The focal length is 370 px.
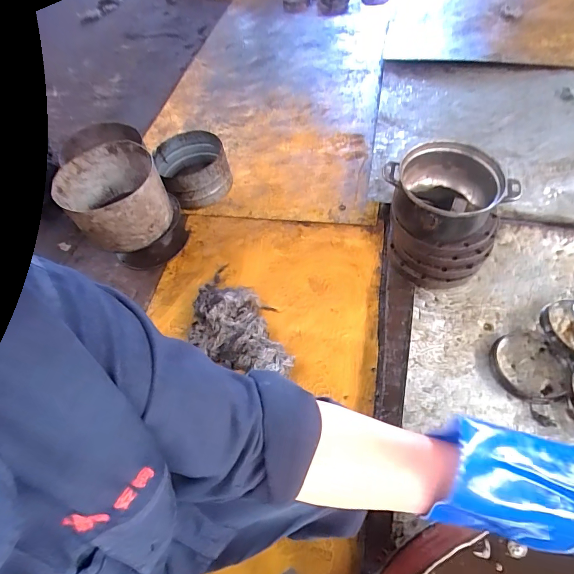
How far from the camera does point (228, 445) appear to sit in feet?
0.920

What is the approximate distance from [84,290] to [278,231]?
96.4 centimetres

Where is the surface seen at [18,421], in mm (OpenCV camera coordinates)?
(-140, 70, 192)

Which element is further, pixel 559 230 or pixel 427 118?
pixel 427 118

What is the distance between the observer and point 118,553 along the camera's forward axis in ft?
0.844

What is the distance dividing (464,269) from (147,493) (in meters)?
0.872

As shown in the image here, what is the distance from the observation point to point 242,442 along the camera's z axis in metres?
0.290

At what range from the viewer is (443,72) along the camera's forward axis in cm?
147.9

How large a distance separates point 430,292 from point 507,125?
31.65 inches

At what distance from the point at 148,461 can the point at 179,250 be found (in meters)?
1.002

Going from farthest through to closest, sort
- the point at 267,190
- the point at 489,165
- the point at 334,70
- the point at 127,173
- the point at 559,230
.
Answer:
the point at 334,70 → the point at 267,190 → the point at 127,173 → the point at 559,230 → the point at 489,165

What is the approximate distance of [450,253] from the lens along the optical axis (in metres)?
0.872

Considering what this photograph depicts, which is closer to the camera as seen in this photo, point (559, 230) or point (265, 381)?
point (265, 381)

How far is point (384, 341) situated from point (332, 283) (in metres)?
0.226

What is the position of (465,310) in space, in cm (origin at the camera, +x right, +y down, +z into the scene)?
(45.6, 6.1, 93.5)

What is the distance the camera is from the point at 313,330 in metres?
0.987

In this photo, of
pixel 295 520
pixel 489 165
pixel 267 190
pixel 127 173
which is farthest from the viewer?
pixel 267 190

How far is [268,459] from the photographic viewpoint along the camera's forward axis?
1.011 ft

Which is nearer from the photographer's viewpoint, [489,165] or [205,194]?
[489,165]

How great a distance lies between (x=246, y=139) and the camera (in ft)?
4.779

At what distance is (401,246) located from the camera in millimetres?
943

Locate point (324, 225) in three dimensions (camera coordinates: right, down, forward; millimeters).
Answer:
(117, -193, 1156)

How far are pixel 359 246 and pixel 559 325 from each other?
1.759 feet
